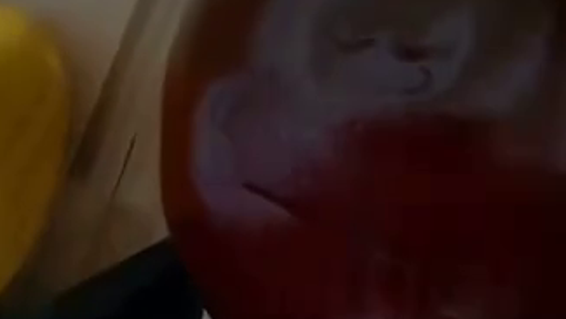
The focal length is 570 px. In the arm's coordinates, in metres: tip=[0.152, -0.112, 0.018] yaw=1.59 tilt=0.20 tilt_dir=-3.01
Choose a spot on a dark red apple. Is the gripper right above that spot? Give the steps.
Dark red apple: pixel (417, 171)
Spot straight below the gripper: (402, 257)
Error right in the picture ≈ -0.001 m
Error up in the picture ≈ 0.024 m
Picture right, in the arm's axes = (cos(yaw), sin(yaw)) = (cos(1.59), sin(1.59)) = (-0.019, 1.000)
Picture up, in the arm's axes = (-sin(yaw), cos(yaw)) = (-1.000, -0.019)
Move = error right × picture right + error up × picture up = -0.001 × (-0.019, 1.000) + 0.024 × (-1.000, -0.019) = (-0.024, -0.001) m
Target = tip + move = (0.152, -0.112) + (-0.024, -0.001) = (0.128, -0.113) m
Length of the move = √((-0.024)² + (-0.001)²) = 0.024 m
Lined up (within 0.02 m)? 0.024 ≥ 0.02, so no
